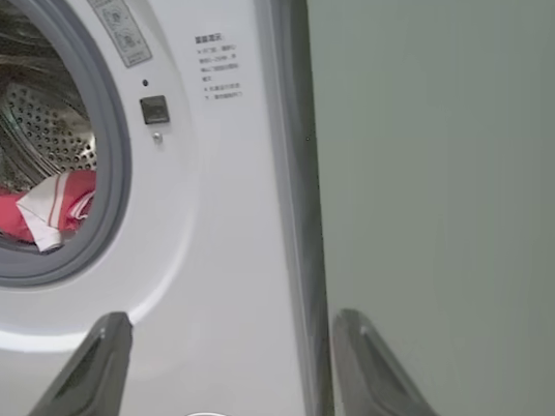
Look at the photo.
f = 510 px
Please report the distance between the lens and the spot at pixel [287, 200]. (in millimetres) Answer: 461 mm from the camera.
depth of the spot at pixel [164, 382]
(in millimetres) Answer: The camera is 562 mm from the spot at pixel [164, 382].
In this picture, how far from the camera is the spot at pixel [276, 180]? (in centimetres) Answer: Maybe 44.6 cm.
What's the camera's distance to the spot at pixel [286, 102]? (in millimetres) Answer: Approximately 436 mm.
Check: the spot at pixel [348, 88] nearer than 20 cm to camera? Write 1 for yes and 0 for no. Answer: 0
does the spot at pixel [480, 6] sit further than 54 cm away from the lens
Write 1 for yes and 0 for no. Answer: 0
